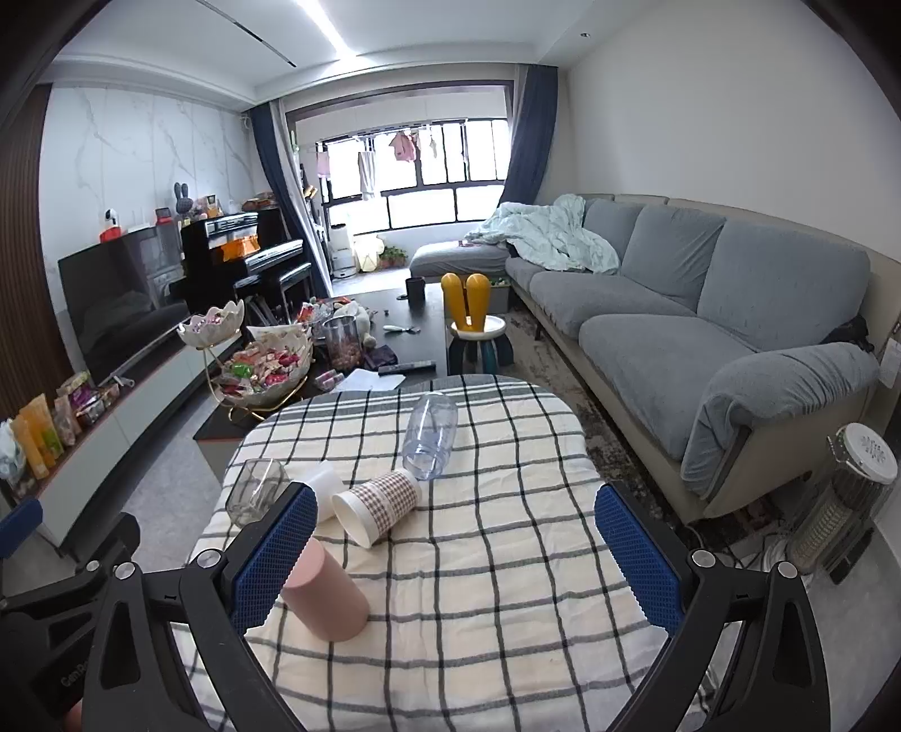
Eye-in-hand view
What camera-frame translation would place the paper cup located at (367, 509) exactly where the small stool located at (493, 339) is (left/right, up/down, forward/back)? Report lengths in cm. 26.4 cm right, 34.9 cm up and 121.1 cm forward
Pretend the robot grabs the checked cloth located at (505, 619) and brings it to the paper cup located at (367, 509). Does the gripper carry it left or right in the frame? left
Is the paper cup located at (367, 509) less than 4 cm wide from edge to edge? no
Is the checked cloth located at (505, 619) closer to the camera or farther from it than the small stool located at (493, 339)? closer
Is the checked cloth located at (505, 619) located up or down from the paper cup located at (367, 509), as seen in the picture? down
